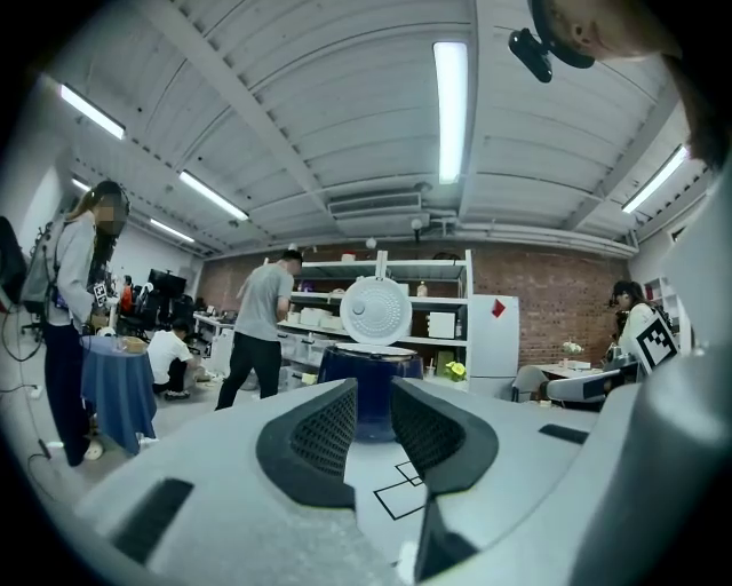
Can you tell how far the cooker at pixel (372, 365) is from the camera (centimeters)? 35.1 cm
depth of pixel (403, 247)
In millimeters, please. 2625 mm
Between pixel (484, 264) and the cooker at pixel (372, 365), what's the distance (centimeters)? 253.9 cm
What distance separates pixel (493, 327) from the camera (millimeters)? 1497 mm
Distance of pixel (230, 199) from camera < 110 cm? no
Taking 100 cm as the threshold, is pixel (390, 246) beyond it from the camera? yes
